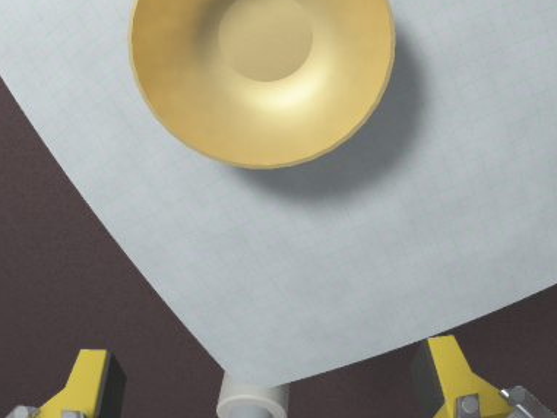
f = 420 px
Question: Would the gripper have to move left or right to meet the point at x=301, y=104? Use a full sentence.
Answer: With the gripper as reference, the point at x=301, y=104 sits to the right.

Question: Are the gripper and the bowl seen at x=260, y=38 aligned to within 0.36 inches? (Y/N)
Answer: N

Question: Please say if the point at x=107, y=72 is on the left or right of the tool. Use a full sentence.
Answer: Aligning the TCP with the point at x=107, y=72 requires a shift to the left.

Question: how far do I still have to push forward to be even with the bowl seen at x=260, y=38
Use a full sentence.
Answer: Moving straight along its axis, the tool tip reaches the level of the bowl seen at x=260, y=38 after 9.7 inches.

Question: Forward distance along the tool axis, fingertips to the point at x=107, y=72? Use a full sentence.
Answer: Ignoring sideways offset, the point at x=107, y=72 is ahead of the fingertips along the gripper's pointing direction by 10.3 inches.

